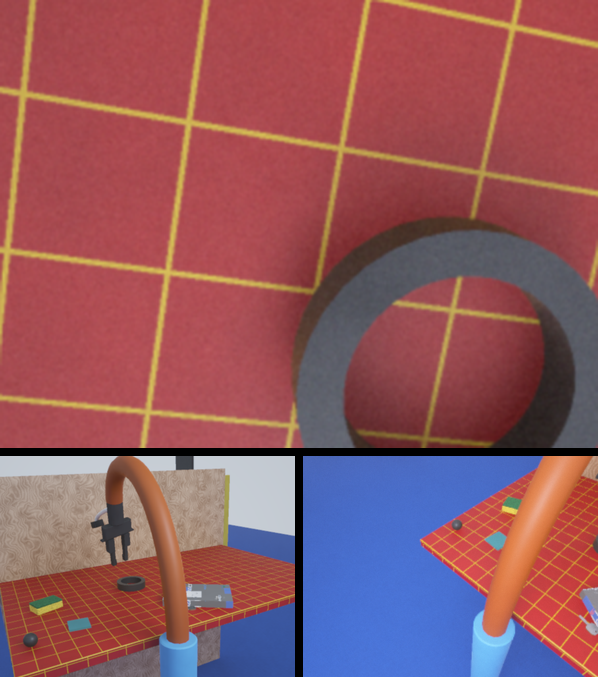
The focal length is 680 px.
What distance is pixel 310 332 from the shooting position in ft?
0.679

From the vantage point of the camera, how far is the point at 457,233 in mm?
202

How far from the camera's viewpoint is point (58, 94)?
0.210 m

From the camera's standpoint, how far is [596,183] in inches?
8.96

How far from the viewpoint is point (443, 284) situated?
0.230 meters
